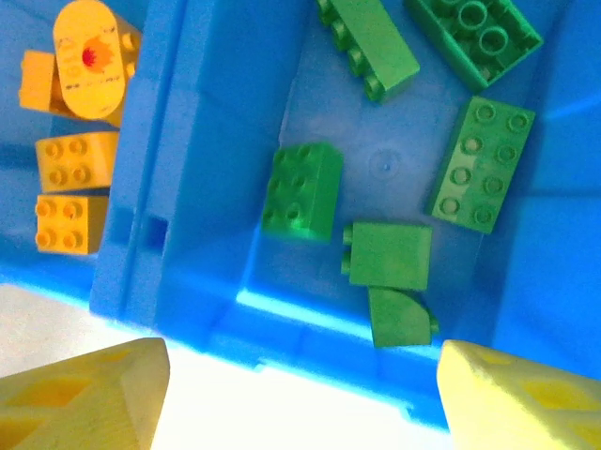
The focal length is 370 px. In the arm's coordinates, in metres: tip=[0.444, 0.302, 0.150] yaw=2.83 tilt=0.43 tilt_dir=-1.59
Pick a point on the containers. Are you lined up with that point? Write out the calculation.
Containers: at (215, 112)
Where the gripper would land: (330, 269)
Gap right in the image: about -0.034 m
Gap up in the image: about 0.070 m
Image right, in the arm's axes = (cos(yaw), sin(yaw)) = (cos(2.83), sin(2.83)) = (-0.952, 0.307)
Image up, in the arm's axes = (-sin(yaw), cos(yaw)) = (-0.307, -0.952)
Move = gap right * image right + gap up * image up = -0.034 * (-0.952, 0.307) + 0.070 * (-0.307, -0.952) = (0.011, -0.077) m
New position = tip + move = (0.444, 0.302) + (0.011, -0.077) = (0.455, 0.225) m
Distance to move = sqrt(0.011^2 + (-0.077)^2) = 0.078 m
Lined up (within 0.02 m)? 0.078 >= 0.02, so no
